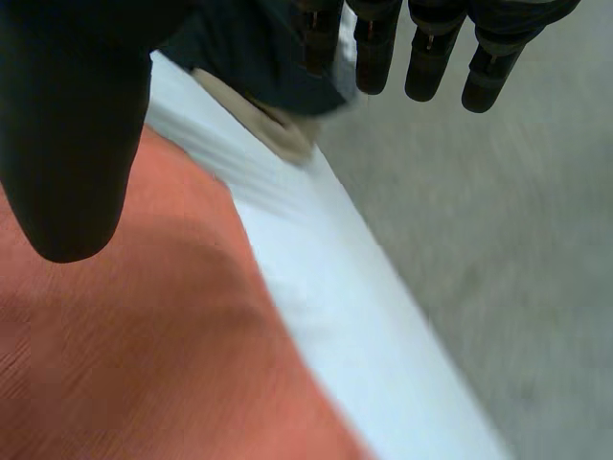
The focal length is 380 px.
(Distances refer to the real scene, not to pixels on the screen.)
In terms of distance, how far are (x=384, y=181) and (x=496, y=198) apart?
0.694 feet

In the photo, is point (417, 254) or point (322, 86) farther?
point (417, 254)

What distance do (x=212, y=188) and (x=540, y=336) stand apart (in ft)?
1.70

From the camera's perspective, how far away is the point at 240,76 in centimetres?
50.0

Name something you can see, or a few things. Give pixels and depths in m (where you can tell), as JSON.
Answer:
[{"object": "orange cloth", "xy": [144, 356]}, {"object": "dark bag", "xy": [259, 48], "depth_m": 0.475}]

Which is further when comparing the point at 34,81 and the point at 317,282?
the point at 317,282

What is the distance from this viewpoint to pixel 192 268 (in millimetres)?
258

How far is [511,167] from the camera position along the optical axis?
24.70 inches

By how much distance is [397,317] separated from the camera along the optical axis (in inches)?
21.65

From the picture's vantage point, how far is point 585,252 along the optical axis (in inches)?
21.38

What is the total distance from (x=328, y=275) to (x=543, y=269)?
35.7cm

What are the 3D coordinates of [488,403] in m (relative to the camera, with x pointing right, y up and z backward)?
(0.282, -0.269, -0.567)

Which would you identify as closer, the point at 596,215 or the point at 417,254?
the point at 596,215

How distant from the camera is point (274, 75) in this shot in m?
0.48

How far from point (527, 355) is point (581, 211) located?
0.23 m

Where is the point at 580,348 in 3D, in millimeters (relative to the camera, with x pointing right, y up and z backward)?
(387, -169, -521)

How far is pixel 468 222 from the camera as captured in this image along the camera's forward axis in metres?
0.65

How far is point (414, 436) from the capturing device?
1.194ft
